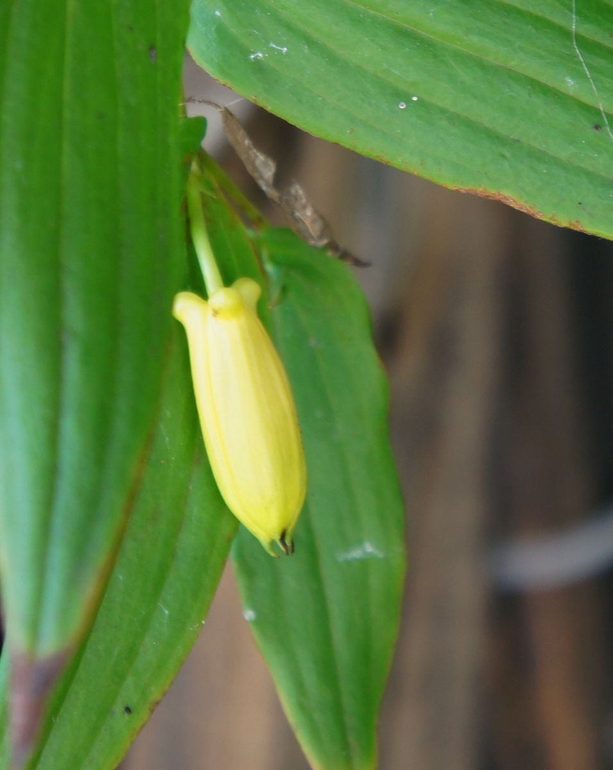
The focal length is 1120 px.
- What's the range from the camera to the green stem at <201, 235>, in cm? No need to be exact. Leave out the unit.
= 14
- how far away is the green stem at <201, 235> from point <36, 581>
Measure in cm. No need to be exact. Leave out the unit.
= 5
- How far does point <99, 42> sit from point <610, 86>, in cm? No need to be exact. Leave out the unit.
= 6
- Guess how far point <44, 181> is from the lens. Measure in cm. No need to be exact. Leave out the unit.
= 11
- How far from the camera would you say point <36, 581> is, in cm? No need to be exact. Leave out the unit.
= 11
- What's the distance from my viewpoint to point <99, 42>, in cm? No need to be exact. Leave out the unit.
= 12
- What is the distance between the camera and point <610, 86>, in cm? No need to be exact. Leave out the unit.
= 14
